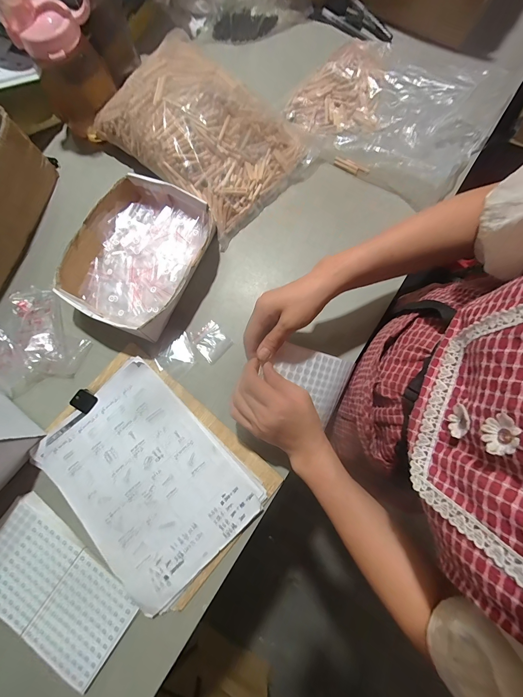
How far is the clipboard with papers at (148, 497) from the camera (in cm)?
42.5
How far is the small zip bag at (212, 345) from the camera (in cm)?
47.7
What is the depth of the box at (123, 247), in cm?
47.8
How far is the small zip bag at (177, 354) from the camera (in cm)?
46.9
